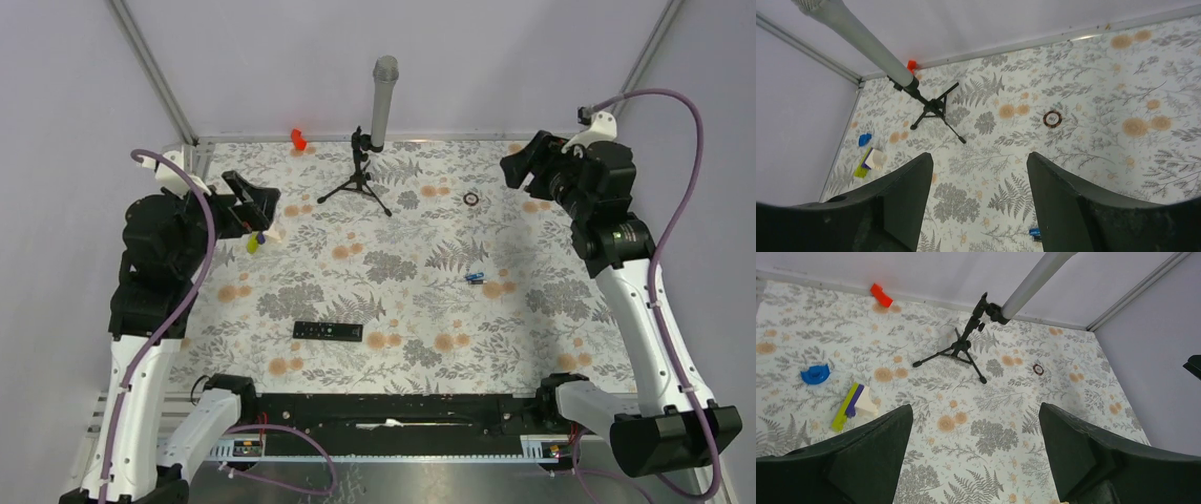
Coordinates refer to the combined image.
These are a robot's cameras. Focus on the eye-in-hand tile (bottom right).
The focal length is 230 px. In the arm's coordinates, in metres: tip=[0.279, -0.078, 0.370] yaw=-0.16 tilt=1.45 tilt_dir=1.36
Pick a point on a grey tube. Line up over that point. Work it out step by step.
Grey tube: pixel (1034, 275)
Where the gripper would land: (904, 483)
Error right in the picture ≈ 0.122 m
Error up in the picture ≈ 0.292 m
Picture right, in the arm's axes = (cos(yaw), sin(yaw)) = (cos(-0.16), sin(-0.16)) = (0.987, -0.159)
Picture up, in the arm's axes = (-sin(yaw), cos(yaw)) = (0.159, 0.987)
Move = error right × picture right + error up × picture up = 0.122 × (0.987, -0.159) + 0.292 × (0.159, 0.987) = (0.167, 0.269) m
Target = tip + move = (0.279, -0.078) + (0.167, 0.269) = (0.446, 0.191) m
Distance to move = √(0.167² + 0.269²) = 0.317 m
Lined up before moving (within 0.02 m)? 0.317 ≥ 0.02, so no
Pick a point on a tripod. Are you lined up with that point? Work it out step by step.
Tripod: pixel (958, 350)
Where the gripper would land: (904, 483)
Error right in the picture ≈ 0.073 m
Error up in the picture ≈ 0.313 m
Picture right, in the arm's axes = (cos(yaw), sin(yaw)) = (cos(-0.16), sin(-0.16)) = (0.987, -0.159)
Picture up, in the arm's axes = (-sin(yaw), cos(yaw)) = (0.159, 0.987)
Move = error right × picture right + error up × picture up = 0.073 × (0.987, -0.159) + 0.313 × (0.159, 0.987) = (0.122, 0.297) m
Target = tip + move = (0.279, -0.078) + (0.122, 0.297) = (0.401, 0.219) m
Distance to move = √(0.122² + 0.297²) = 0.321 m
Lined up (within 0.02 m)? 0.321 ≥ 0.02, so no
